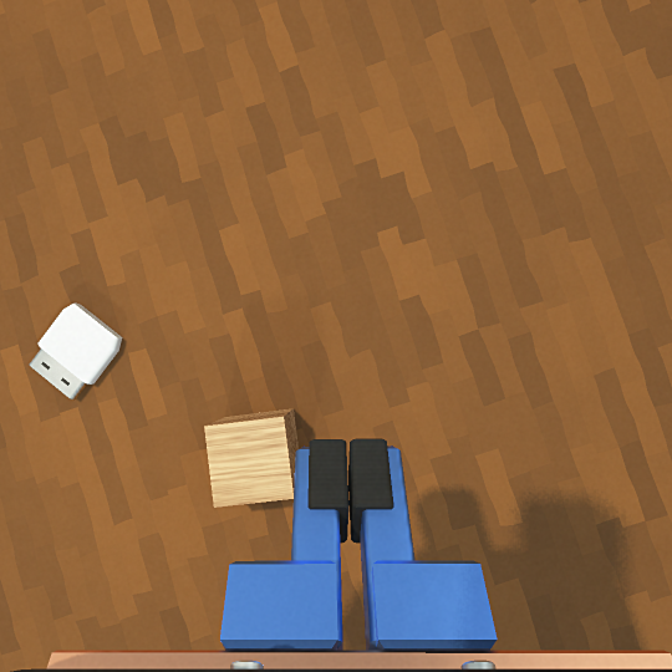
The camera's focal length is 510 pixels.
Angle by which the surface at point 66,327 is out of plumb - 90°
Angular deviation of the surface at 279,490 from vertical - 90°
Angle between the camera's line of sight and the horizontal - 87°
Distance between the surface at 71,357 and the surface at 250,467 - 4 in
